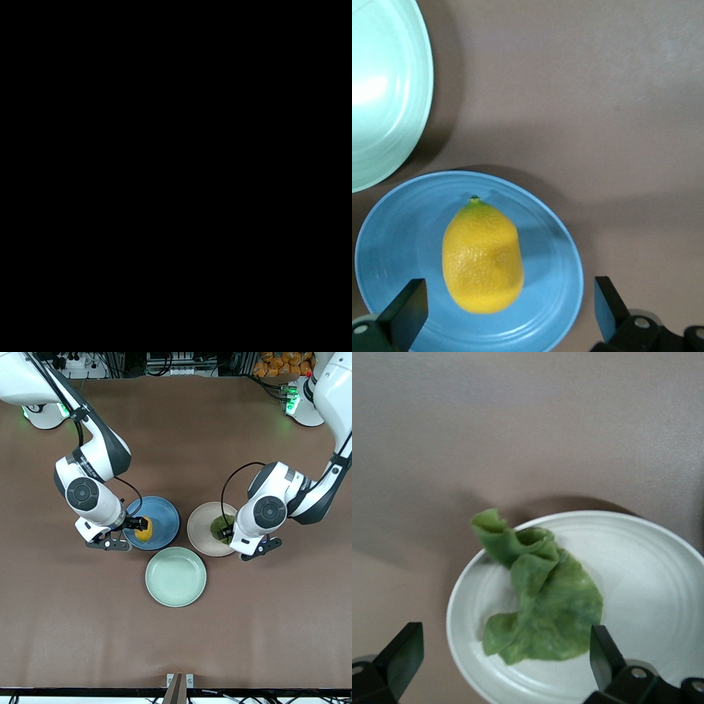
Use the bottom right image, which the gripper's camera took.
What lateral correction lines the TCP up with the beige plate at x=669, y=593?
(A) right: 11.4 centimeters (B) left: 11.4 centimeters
(A) right: 11.4 centimeters
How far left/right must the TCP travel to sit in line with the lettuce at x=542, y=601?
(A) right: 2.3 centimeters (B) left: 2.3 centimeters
(A) right: 2.3 centimeters
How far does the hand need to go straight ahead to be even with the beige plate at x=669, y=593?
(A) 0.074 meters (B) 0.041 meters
(B) 0.041 meters
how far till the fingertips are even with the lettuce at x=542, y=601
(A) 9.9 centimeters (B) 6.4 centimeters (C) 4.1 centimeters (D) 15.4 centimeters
(C) 4.1 centimeters
